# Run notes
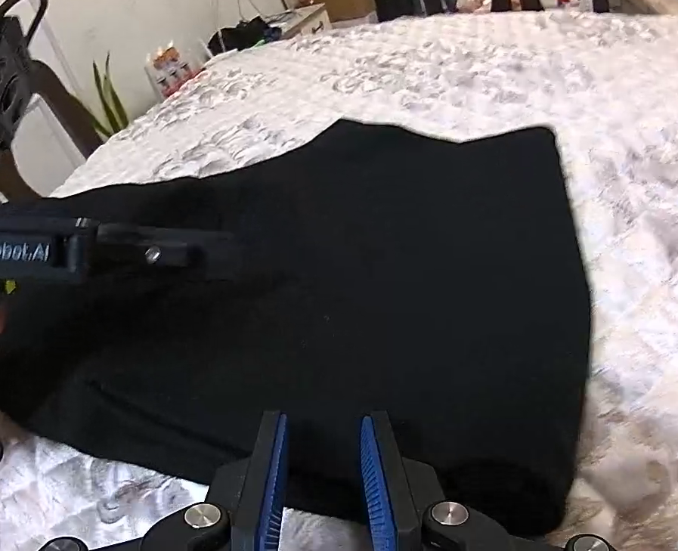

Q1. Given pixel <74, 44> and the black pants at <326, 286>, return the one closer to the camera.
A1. The black pants at <326, 286>.

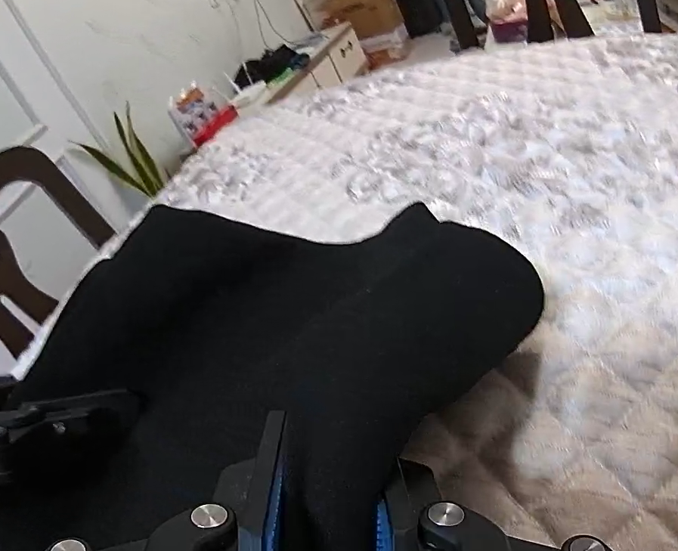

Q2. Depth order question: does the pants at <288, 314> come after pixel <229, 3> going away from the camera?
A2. No.

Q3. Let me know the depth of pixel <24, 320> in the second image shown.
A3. 582 mm.

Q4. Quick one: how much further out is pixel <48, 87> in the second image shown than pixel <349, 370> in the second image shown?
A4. 1213 mm.

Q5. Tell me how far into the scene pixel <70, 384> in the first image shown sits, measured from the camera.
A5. 177 mm.

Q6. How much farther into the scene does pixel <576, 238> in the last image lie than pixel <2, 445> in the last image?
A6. 55 mm.

